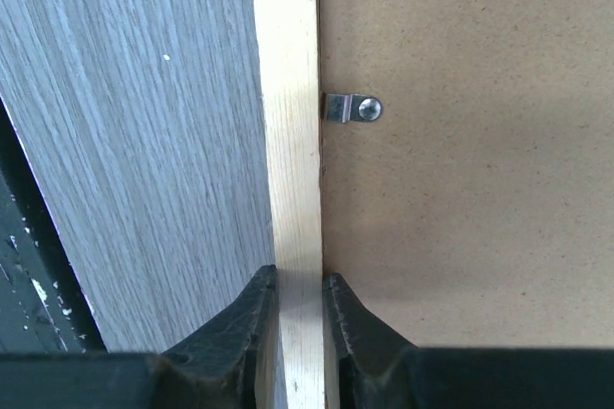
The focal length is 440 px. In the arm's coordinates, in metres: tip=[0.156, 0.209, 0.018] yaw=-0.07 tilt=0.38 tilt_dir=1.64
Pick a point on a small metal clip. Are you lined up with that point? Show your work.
Small metal clip: pixel (345, 107)
Spot straight below the gripper: (301, 281)
Offset right in the image ~ 0.013 m
Offset up in the image ~ 0.059 m
Image right, in the arm's axes = (cos(yaw), sin(yaw)) = (cos(-0.07), sin(-0.07)) = (0.998, -0.070)
Image up, in the arm's axes = (-sin(yaw), cos(yaw)) = (0.070, 0.998)
Move = offset right * image right + offset up * image up = 0.013 * (0.998, -0.070) + 0.059 * (0.070, 0.998) = (0.017, 0.058) m
Target = tip + move = (0.156, 0.209) + (0.017, 0.058) = (0.173, 0.267) m
Length of the move = sqrt(0.017**2 + 0.058**2) = 0.060 m
Lined up (within 0.02 m)? 0.060 >= 0.02, so no
